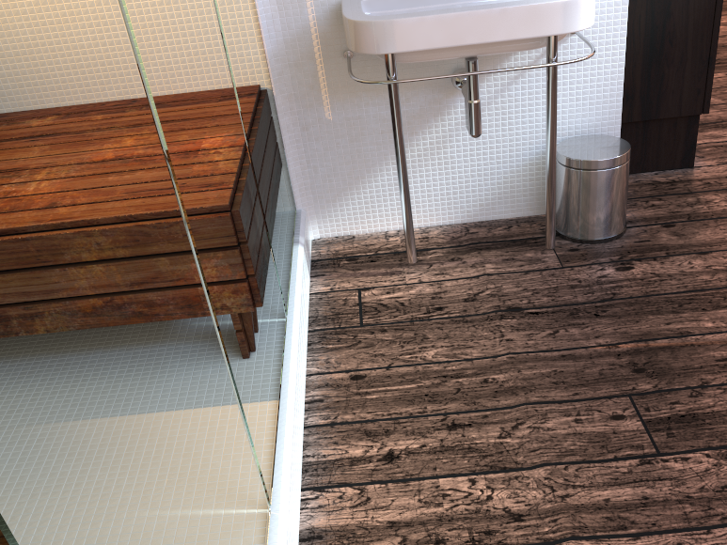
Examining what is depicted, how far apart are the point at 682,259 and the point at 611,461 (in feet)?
2.98

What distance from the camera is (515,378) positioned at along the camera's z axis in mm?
2005

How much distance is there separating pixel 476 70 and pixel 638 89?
0.86 m

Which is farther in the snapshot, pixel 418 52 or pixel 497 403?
pixel 418 52

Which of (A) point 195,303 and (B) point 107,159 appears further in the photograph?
(A) point 195,303

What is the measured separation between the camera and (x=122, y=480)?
779mm

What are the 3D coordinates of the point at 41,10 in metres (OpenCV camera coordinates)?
(-0.28, -0.23, 0.75)

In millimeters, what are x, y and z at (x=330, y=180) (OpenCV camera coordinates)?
(-105, -293, 2679)

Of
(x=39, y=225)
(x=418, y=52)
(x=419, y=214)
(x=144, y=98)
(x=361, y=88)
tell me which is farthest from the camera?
(x=419, y=214)

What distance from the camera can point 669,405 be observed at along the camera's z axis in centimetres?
186

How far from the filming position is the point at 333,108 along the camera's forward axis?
2.55 metres

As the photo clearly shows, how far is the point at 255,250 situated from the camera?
5.71 ft

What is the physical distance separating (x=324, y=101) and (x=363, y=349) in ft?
2.65

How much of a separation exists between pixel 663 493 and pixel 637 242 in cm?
107

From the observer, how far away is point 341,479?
1768 mm

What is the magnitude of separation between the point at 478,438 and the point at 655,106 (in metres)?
1.55

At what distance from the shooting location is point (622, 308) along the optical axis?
7.28 feet

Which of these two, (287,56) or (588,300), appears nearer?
(588,300)

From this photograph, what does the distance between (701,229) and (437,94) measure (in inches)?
35.8

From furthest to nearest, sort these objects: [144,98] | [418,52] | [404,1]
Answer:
1. [404,1]
2. [418,52]
3. [144,98]

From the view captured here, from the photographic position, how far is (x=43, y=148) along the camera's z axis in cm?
70

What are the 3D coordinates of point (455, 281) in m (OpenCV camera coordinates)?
(0.27, 0.03, 2.44)

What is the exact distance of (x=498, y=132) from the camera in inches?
103
